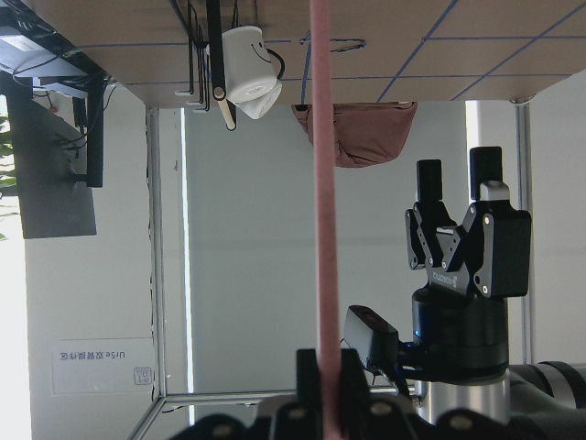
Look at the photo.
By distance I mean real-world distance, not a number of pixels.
The point at x=417, y=130 to the point at x=2, y=309, how far? -> About 2.70 meters.
I'd like the distance from the camera to the point at x=373, y=199. -> I'd estimate 2.54 meters.
How far does the camera sit from the point at x=199, y=229? -> Maybe 2.57 meters.
Give the depth of the point at x=2, y=309 relative to the camera. -> About 2.51 meters.
What's the depth to the point at x=417, y=130? -> Close to 2.53 meters.
